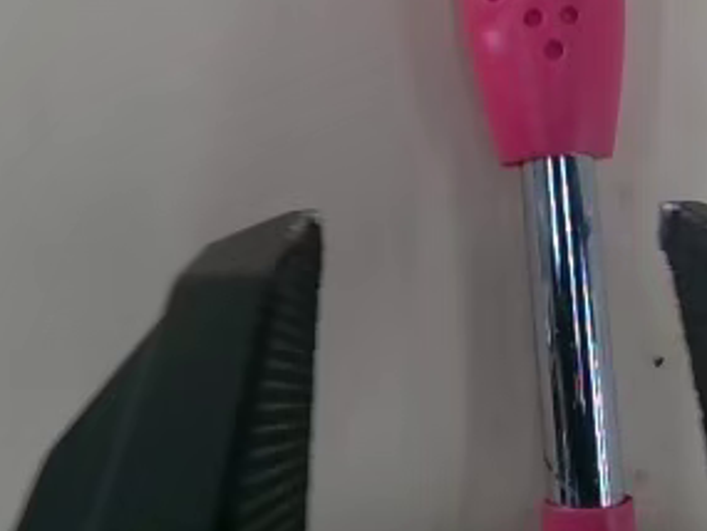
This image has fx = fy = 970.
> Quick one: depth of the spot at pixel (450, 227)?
13.0 cm
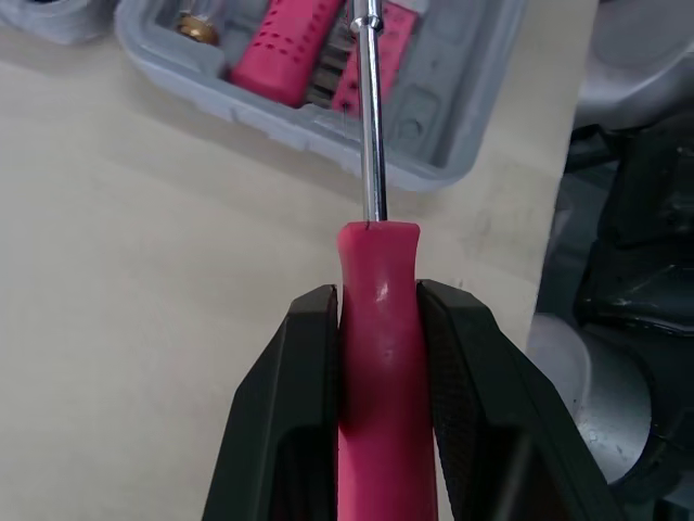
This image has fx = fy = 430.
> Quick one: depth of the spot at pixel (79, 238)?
13.7 cm
